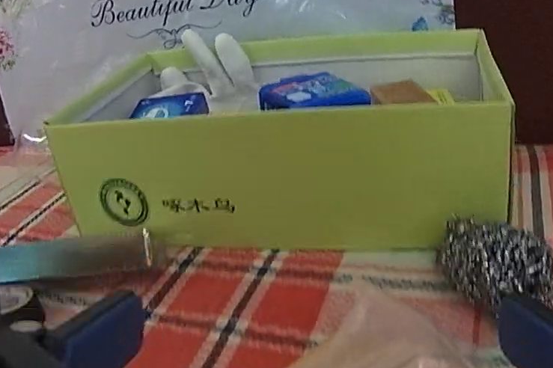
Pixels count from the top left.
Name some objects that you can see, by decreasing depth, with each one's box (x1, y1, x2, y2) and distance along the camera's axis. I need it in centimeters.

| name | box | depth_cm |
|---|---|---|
| clear plastic bag | [10, 125, 52, 168] | 55.1 |
| white glove | [160, 29, 260, 114] | 44.0 |
| blue soap package | [130, 92, 210, 119] | 39.8 |
| blue soap package | [260, 72, 371, 110] | 33.6 |
| green shoe box | [46, 29, 515, 251] | 29.2 |

